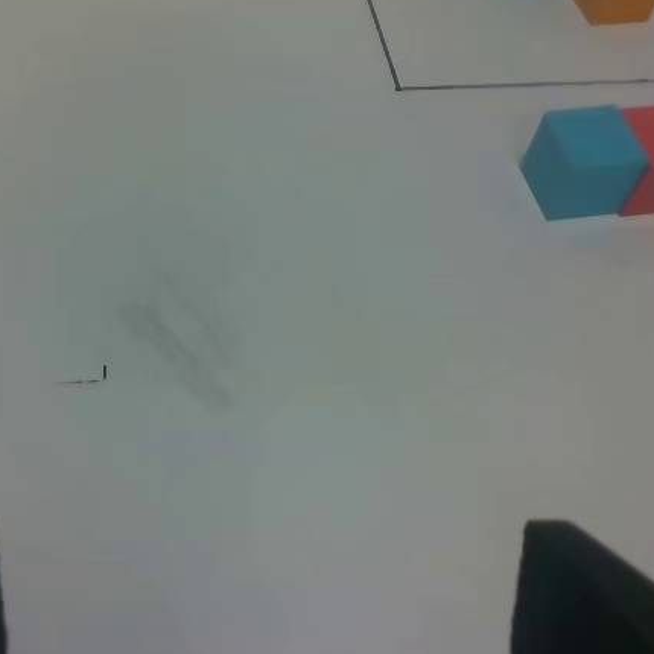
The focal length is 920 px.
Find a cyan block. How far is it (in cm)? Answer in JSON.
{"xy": [584, 165], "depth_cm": 43.1}
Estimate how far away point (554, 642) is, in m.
0.108
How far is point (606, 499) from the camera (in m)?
0.371
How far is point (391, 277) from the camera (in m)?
0.430
